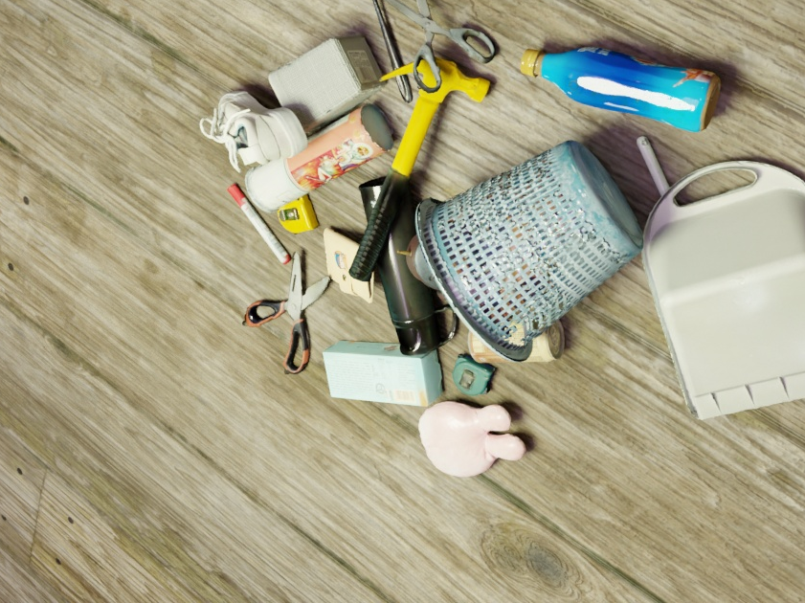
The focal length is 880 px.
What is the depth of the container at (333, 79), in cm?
114.8
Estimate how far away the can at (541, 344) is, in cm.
114.9
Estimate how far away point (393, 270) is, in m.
1.163
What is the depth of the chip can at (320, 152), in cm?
119.6
